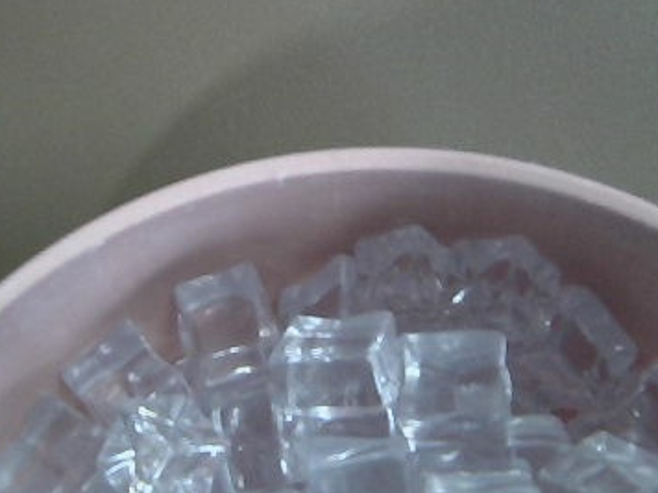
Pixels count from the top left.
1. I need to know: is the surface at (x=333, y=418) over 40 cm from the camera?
no
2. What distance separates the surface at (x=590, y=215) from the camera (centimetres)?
14.7 cm
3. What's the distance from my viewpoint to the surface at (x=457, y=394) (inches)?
7.3 in
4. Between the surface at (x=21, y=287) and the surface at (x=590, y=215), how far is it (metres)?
0.094 m
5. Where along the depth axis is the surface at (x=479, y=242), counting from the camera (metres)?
0.187 m
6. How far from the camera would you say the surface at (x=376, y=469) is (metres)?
0.183 m
